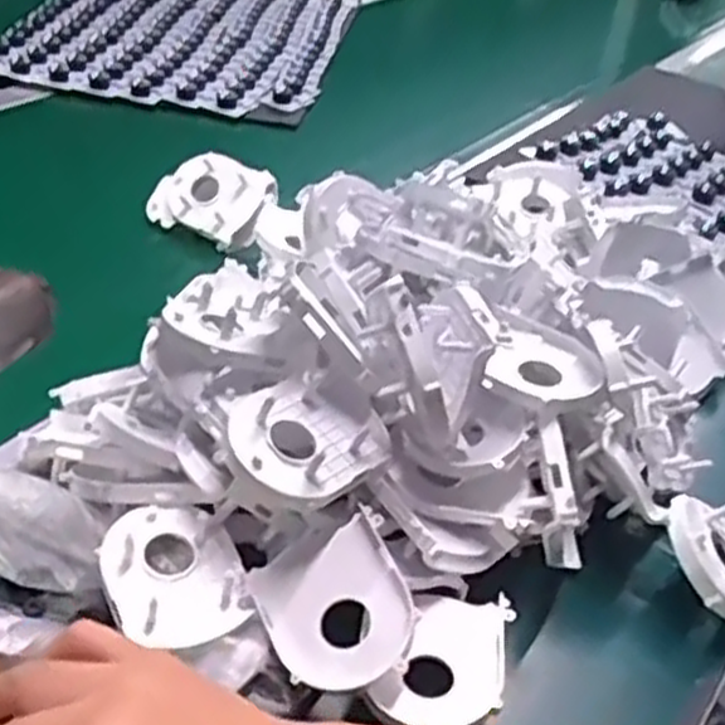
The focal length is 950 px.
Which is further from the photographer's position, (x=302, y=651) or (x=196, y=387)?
(x=196, y=387)

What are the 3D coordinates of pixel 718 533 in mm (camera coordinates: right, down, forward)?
(190, 91, 513)

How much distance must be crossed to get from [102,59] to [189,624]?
70.5 centimetres

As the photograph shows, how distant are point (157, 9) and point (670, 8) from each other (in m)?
0.814

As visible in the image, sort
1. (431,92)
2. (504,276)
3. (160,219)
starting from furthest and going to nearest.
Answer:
(431,92) → (160,219) → (504,276)

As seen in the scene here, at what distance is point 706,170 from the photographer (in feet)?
3.031

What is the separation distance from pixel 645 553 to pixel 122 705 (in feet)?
1.156

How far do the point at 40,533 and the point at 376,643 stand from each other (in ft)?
0.573

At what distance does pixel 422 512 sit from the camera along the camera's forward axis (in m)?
0.477

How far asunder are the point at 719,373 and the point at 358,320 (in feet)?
0.938

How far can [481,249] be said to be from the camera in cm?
61.9

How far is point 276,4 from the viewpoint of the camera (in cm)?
115.2

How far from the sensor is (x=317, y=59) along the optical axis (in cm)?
104.4

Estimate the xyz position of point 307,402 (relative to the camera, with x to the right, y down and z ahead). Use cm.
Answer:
(-2.8, 2.0, 47.7)

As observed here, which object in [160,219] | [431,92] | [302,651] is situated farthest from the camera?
[431,92]

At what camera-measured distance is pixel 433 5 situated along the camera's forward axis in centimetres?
157.5

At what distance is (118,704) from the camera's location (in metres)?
0.286

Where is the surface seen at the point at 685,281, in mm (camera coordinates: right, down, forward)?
(221, -55, 658)

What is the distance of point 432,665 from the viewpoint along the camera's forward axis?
43.6 centimetres

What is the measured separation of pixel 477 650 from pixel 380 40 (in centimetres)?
134.1

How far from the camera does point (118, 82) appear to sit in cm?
92.9

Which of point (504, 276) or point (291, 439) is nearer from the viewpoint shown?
point (291, 439)

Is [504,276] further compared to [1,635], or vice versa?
[504,276]
